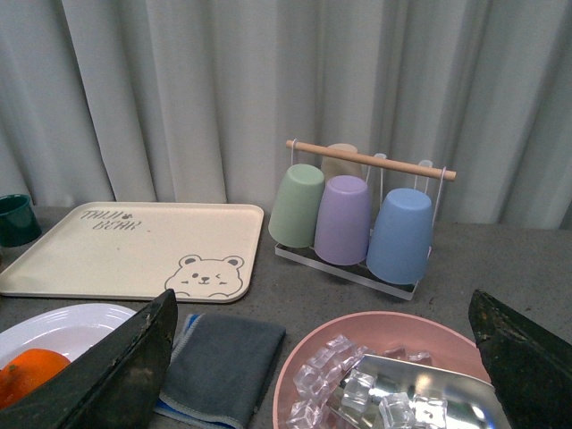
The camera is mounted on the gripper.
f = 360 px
Q: how far till the fingertips are even with the grey cloth at <225, 355>
A: 195 mm.
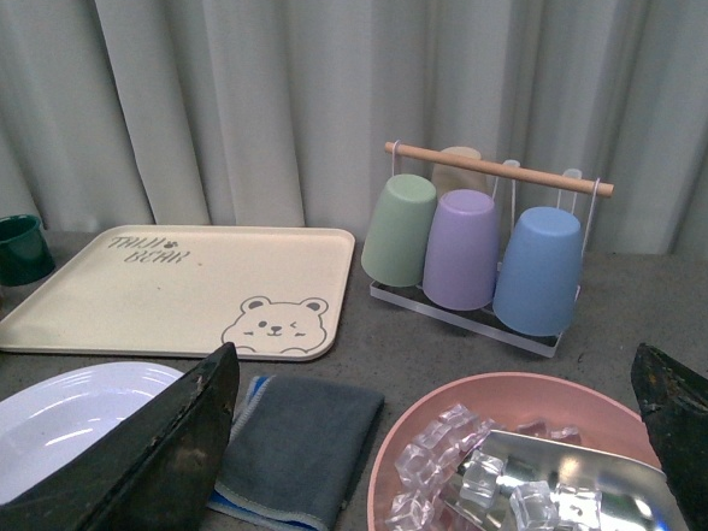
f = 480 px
Q: how far till the fingertips are even with the plate at <54, 419>
A: 206 mm.
